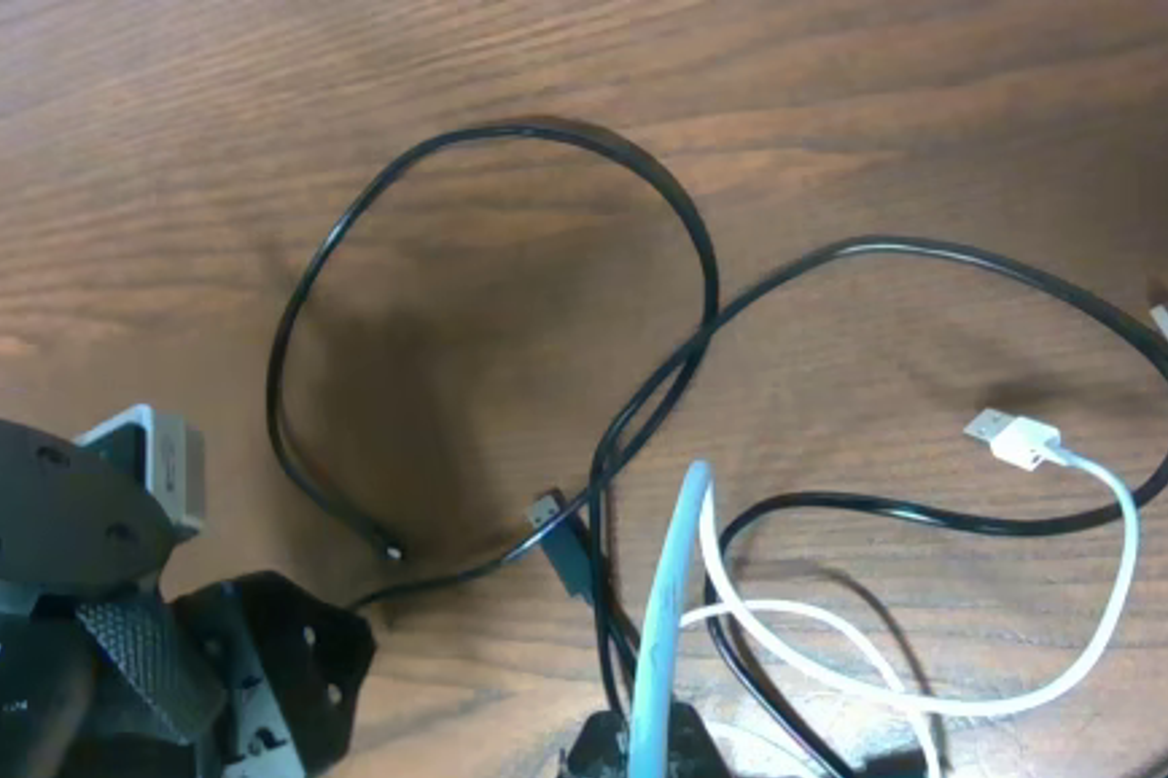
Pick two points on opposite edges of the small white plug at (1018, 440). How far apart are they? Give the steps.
Actual size ≈ 2.6 cm
Edges: (969, 424), (1053, 452)
Size in the image = √((1053 − 969)² + (452 − 424)²) = 89 px
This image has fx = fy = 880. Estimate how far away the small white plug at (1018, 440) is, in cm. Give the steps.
Distance = focal length × actual size ÷ size in the image = 880 × 2.6 ÷ 89 = 25.7 cm
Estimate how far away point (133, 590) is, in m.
0.166
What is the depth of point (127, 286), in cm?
44.4
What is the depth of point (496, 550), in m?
0.348
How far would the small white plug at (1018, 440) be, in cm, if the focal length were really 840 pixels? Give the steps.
Distance = focal length × actual size ÷ size in the image = 840 × 2.6 ÷ 89 = 24.5 cm
